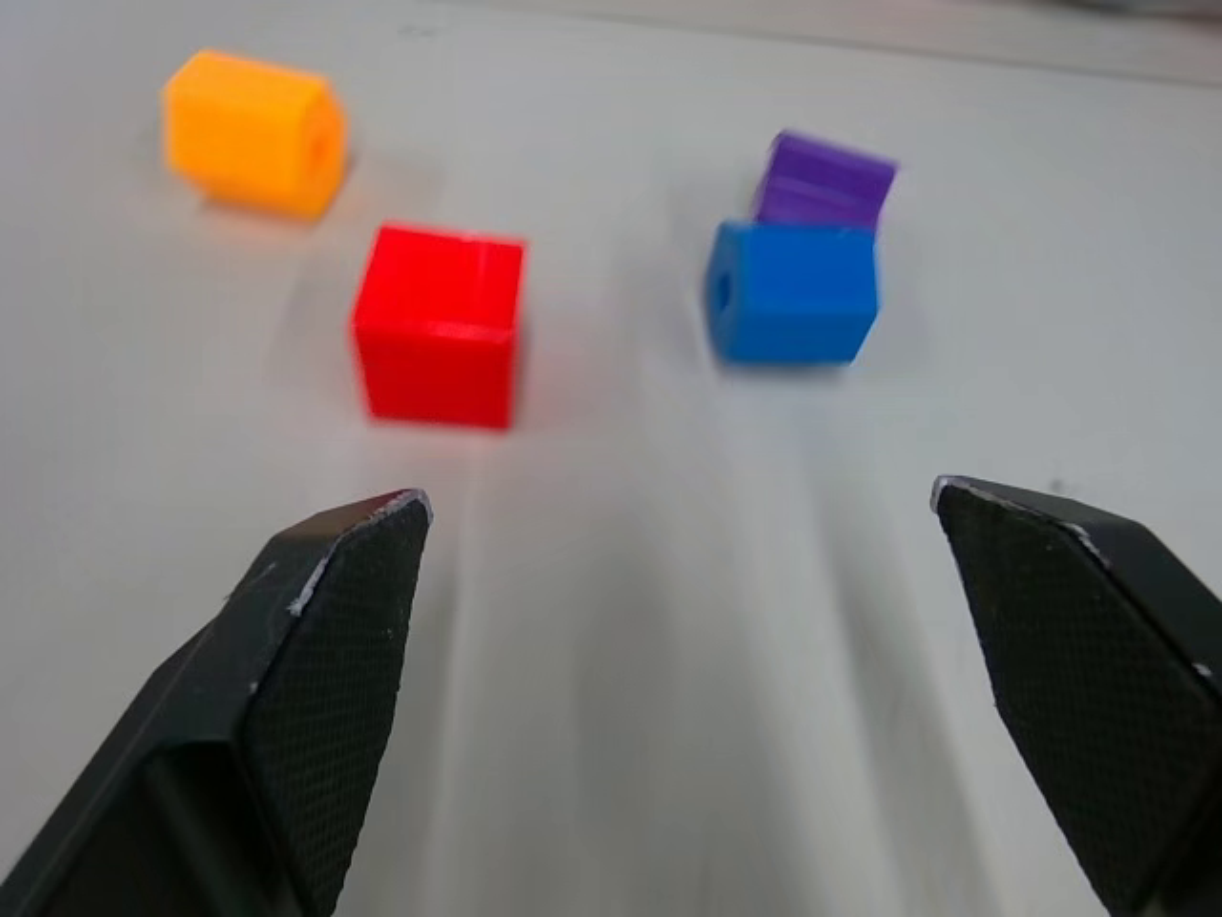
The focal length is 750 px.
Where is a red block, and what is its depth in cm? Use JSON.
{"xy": [442, 319], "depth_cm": 13.6}
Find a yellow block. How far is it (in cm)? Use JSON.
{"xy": [254, 132], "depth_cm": 16.4}
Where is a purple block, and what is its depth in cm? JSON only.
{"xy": [825, 182], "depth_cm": 18.7}
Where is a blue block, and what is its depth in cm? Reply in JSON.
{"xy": [795, 289], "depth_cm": 16.2}
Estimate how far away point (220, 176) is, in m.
0.172
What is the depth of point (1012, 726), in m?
0.085
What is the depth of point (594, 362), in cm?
17.0
